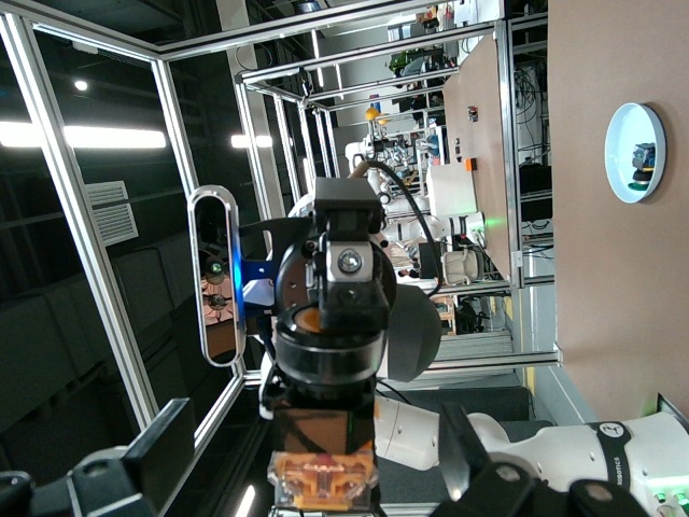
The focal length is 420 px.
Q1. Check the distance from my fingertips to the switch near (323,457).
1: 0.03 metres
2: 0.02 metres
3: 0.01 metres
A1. 1

